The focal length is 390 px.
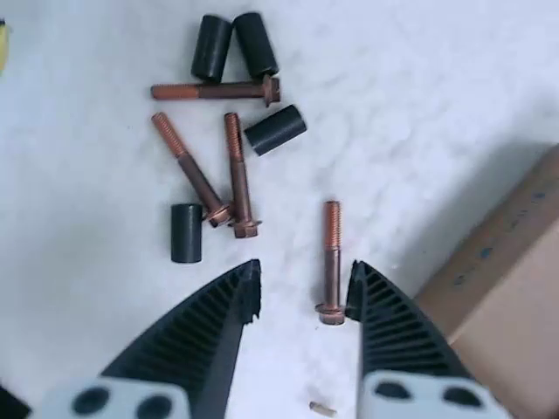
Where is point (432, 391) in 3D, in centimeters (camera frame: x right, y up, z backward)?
(2.8, -3.5, -7.5)

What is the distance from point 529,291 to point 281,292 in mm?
161

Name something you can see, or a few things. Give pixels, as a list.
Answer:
- cardboard box (502, 289)

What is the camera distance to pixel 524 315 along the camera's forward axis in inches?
10.14

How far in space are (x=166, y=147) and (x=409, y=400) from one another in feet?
0.662

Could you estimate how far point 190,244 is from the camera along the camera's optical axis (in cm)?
23.2

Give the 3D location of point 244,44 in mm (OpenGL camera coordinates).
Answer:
(-25, 94, -224)

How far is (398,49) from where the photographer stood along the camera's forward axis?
0.242 metres

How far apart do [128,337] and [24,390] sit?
72 millimetres

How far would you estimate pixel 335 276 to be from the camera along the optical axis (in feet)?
0.791

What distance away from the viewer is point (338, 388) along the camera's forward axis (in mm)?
257

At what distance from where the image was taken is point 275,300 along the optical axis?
249 millimetres

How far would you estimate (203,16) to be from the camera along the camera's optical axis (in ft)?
0.764

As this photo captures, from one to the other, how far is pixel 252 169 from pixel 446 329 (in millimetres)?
140

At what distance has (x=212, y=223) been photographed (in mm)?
236
